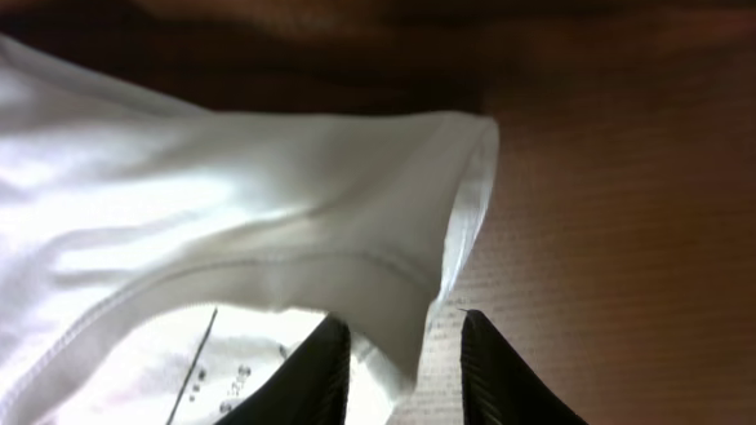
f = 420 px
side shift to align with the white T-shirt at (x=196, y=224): Left 6.7cm
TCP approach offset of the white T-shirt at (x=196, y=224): 4.4cm
